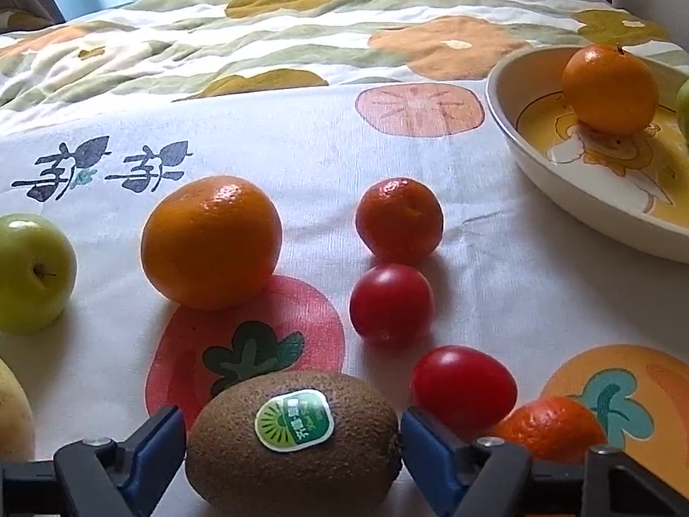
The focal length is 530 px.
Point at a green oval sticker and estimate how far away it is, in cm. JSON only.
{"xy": [295, 419], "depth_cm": 13.9}
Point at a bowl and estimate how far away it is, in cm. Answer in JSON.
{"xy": [644, 190], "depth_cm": 22.7}
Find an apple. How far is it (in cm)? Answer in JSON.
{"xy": [20, 263], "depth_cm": 20.0}
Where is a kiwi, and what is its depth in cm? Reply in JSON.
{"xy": [338, 480], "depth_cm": 13.2}
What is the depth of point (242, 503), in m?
0.138
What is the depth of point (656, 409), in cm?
15.8
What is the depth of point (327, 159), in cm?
28.3
